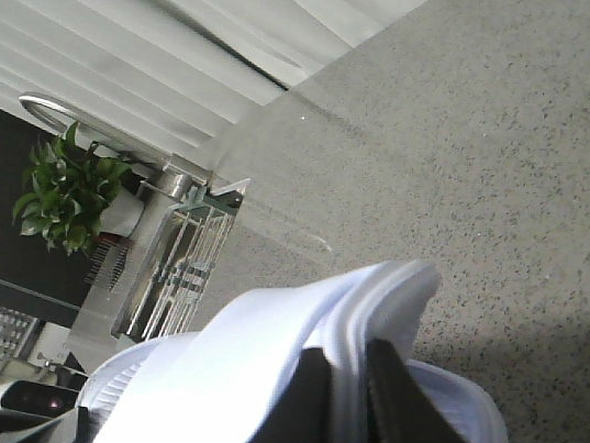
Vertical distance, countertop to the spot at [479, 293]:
0 mm
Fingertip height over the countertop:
186 mm
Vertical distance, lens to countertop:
254 mm
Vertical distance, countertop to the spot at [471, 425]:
126 mm
